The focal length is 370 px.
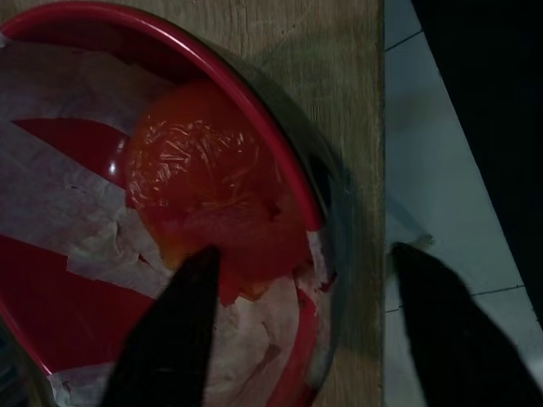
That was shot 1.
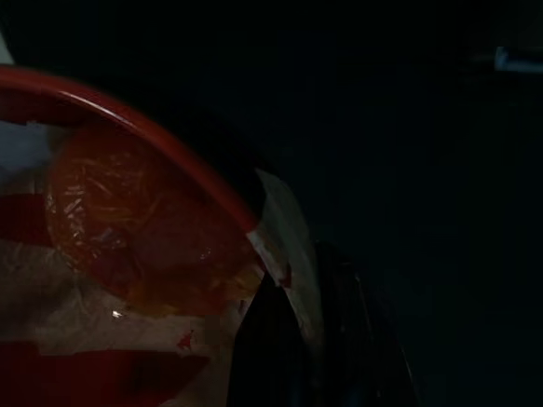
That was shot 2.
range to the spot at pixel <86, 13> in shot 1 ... 3.1 inches
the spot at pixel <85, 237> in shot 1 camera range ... 5.8 inches
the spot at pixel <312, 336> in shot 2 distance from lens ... 2.6 inches
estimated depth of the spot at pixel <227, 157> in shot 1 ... 4.2 inches
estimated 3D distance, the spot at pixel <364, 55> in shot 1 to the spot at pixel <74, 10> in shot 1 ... 3.4 inches
